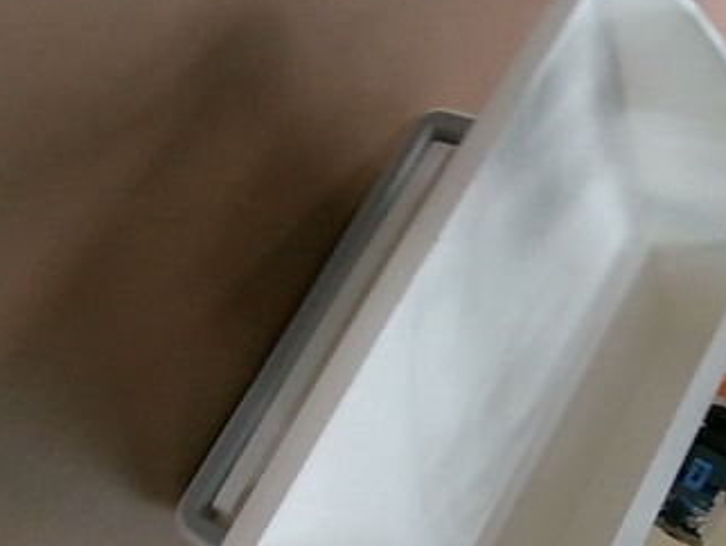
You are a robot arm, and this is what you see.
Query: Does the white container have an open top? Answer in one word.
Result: Yes
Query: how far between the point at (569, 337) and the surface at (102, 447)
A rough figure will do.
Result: 23 cm
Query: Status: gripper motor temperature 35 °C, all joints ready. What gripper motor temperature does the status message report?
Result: 35 °C
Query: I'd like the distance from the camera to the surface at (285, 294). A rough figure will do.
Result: 49 cm
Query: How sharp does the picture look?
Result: The picture is rather soft and slightly blurry, with little fine detail.
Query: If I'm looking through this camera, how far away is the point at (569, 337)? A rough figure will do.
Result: 43 cm
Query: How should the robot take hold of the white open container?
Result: Grip it gently by one of its thin side walls and keep it level while lifting.
